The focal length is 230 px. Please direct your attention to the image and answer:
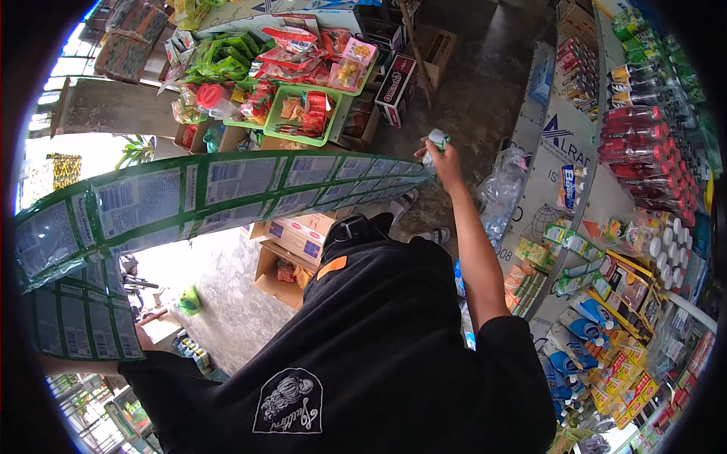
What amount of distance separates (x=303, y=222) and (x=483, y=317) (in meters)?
1.105

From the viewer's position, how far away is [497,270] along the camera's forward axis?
0.407 m

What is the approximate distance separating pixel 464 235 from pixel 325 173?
328 mm

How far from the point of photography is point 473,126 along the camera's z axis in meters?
1.283

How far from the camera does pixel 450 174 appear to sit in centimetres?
47.3

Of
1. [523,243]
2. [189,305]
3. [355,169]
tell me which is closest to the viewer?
[355,169]

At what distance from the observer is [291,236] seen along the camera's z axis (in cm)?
129.3

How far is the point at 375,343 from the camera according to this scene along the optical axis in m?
0.271

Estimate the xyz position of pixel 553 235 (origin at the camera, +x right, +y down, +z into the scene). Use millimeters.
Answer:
(478, 9, 484)

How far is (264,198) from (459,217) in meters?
0.399

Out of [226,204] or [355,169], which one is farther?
[355,169]

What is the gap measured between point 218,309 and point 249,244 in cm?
97.9

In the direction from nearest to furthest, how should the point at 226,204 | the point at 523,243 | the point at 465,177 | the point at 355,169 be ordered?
the point at 226,204 → the point at 355,169 → the point at 523,243 → the point at 465,177

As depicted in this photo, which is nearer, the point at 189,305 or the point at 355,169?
the point at 355,169

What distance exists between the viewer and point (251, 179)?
17.4cm

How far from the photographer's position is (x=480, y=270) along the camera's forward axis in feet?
1.377

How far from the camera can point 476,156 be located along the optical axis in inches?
52.54

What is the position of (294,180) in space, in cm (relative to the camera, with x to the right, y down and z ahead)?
(-8.2, -5.3, 22.7)

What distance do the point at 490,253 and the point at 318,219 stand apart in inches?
39.01

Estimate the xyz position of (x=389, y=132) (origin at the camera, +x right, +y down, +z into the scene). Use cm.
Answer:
(9.5, -62.7, 137.2)

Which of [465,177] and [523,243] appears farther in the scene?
[465,177]

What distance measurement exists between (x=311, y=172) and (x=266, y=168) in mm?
67

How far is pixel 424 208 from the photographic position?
1.455 m
